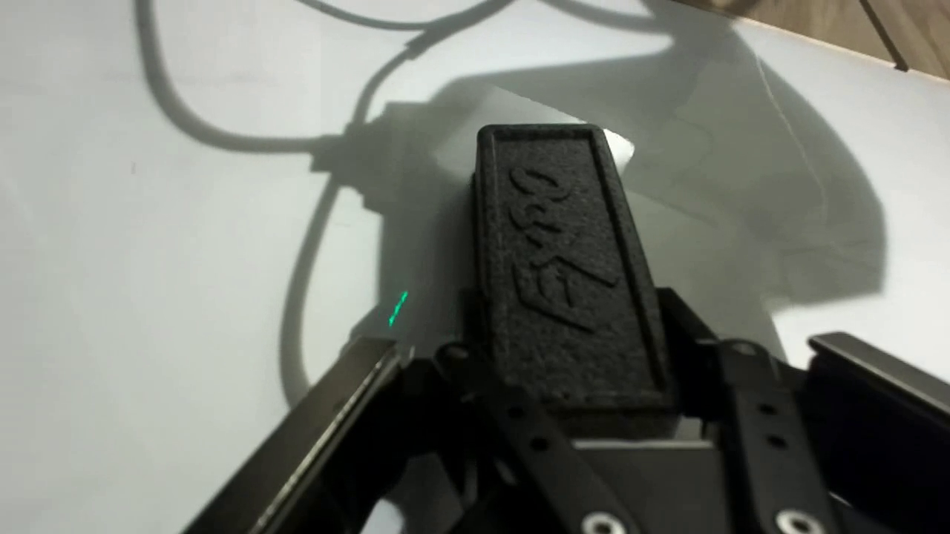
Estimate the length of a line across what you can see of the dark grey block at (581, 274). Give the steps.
Actual span ≈ 4.9 cm
Edge pixels: (483, 294), (646, 261)
Apparent span = √((646 − 483)² + (294 − 261)²) = 166 px
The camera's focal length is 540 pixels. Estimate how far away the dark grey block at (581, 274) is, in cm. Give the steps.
Depth = focal length × actual span / apparent span = 540 × 4.9 / 166 = 15.9 cm
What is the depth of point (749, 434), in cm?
8.9
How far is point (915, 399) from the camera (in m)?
0.105
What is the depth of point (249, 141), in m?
0.219
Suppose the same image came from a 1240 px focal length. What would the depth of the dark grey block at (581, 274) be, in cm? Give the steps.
Depth = focal length × actual span / apparent span = 1240 × 4.9 / 166 = 36.6 cm
